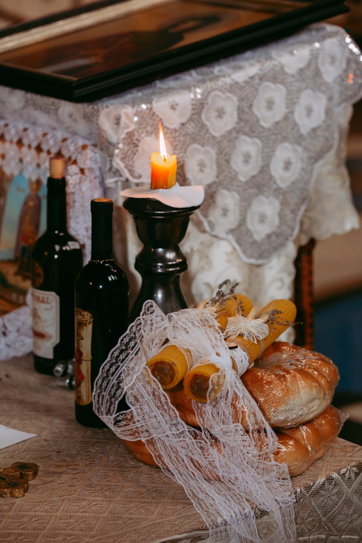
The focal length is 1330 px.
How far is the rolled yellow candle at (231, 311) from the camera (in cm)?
172.6
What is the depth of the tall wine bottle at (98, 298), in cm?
174.2
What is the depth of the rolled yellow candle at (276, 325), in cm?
170.4
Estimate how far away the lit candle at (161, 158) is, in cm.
175.0
